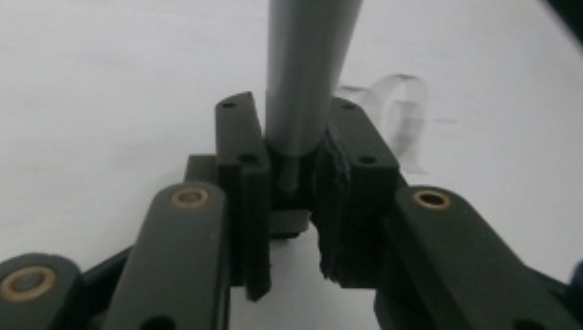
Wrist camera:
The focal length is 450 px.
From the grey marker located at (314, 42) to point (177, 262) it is 39 millimetres.
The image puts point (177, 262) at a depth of 62 millimetres.
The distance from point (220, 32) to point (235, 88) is 21 millimetres.
